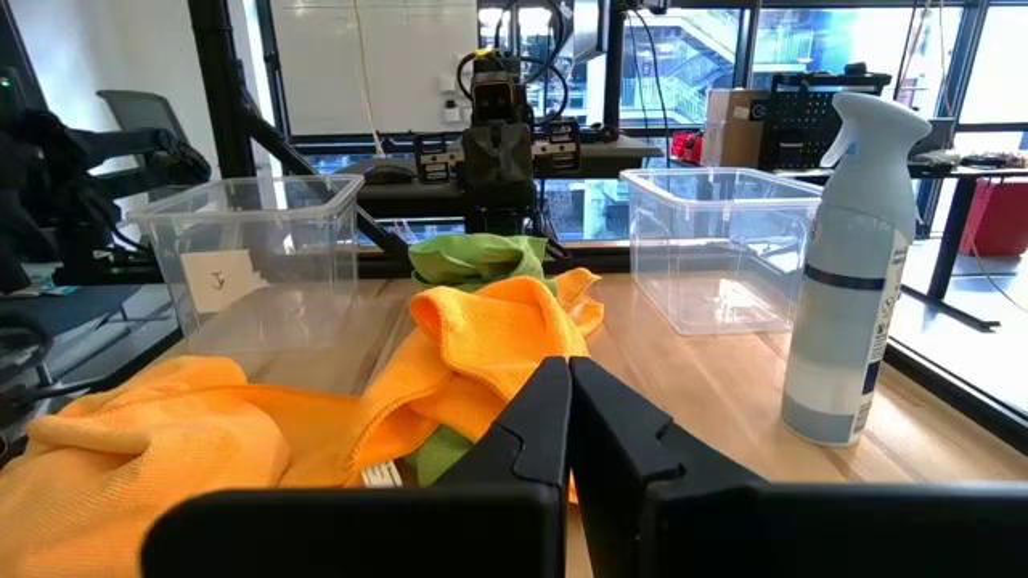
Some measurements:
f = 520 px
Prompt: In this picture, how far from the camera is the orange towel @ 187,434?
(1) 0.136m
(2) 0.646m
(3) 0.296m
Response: (3) 0.296m

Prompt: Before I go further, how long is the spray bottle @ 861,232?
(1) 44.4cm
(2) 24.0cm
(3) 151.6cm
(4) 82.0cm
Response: (2) 24.0cm

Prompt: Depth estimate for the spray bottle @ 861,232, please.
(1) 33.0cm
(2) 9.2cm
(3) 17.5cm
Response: (1) 33.0cm

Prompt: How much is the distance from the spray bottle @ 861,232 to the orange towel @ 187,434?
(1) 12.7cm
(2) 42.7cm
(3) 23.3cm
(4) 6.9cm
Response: (2) 42.7cm

